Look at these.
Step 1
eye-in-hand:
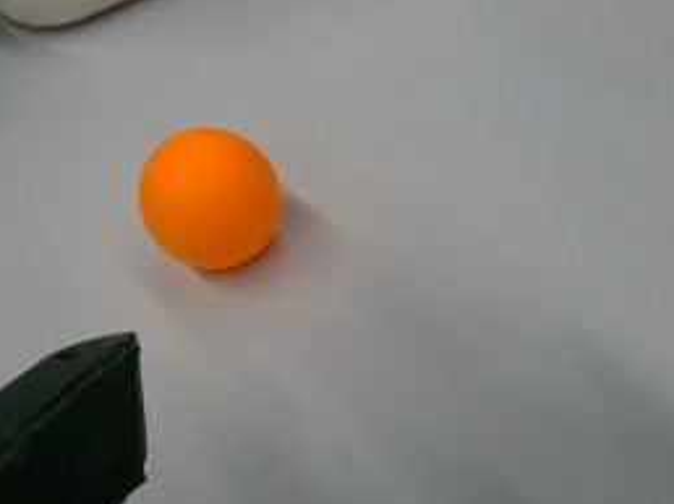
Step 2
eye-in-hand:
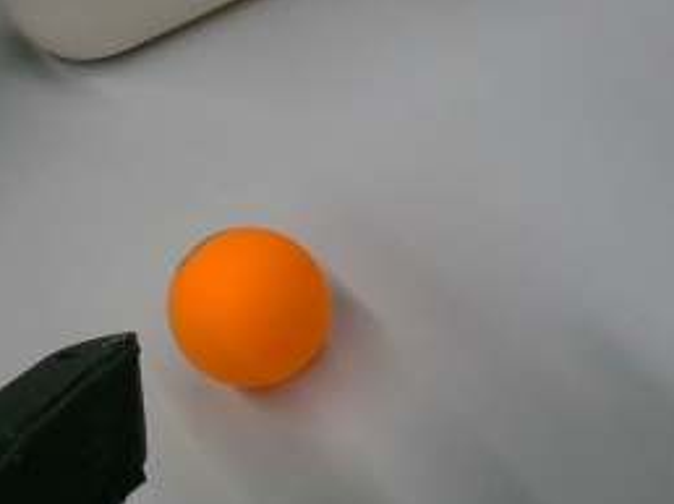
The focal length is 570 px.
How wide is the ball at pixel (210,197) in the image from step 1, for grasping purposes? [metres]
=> Something like 0.038 m.
